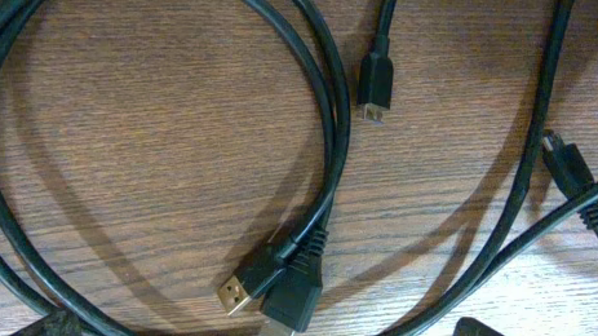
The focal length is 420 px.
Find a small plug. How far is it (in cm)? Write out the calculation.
Position in the image: (375, 66)
Opposite edges: (371, 120), (380, 36)
Span in pixels = sqrt((380 - 371)^2 + (120 - 36)^2) = 84 px
Actual span: about 3.5 cm
Depth = focal length * actual span / span in pixels = 420 * 3.5 / 84 = 17.5 cm
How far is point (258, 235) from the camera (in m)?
0.183
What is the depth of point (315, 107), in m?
0.180
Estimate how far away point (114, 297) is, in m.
0.177
